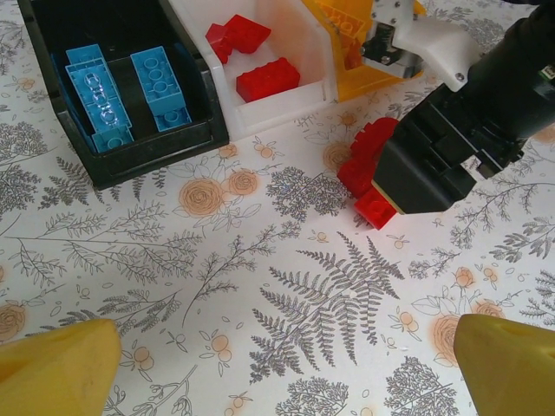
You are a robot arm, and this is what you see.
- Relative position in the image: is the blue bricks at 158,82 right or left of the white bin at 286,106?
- left
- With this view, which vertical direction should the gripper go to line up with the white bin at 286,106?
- up
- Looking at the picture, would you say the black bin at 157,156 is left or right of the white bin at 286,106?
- left
